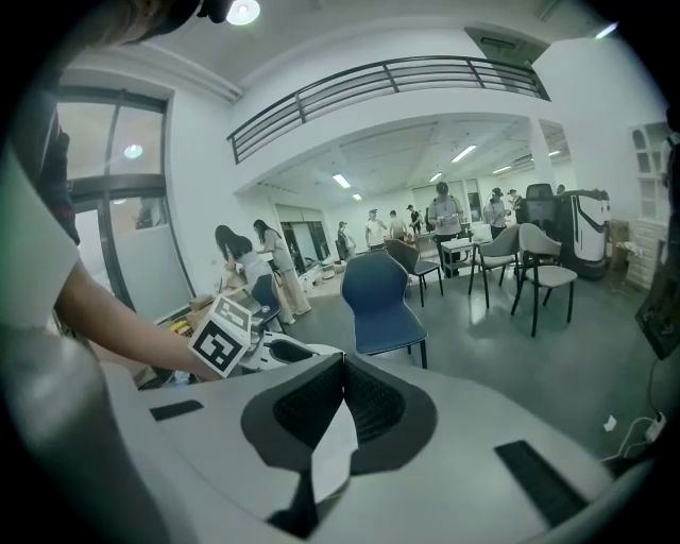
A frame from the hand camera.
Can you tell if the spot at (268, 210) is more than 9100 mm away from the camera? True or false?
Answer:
False.
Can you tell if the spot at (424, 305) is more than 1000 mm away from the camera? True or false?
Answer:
True.
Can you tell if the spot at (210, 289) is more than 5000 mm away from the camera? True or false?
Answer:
False.
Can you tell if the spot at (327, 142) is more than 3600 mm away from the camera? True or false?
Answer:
False.
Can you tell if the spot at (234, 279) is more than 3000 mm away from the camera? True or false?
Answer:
False.
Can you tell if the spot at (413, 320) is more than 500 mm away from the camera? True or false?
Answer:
True.
